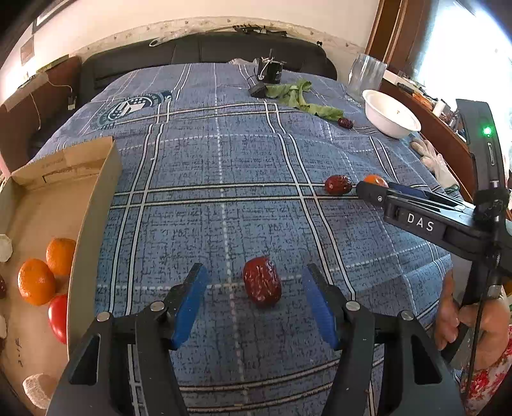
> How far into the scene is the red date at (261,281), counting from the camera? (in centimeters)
11.1 centimeters
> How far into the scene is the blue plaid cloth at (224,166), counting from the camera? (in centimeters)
18.2 centimeters
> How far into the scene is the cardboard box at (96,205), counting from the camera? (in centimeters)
10.6 centimeters
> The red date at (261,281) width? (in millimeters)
21 millimeters
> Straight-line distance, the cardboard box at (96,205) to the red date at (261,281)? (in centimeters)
12.5 centimeters
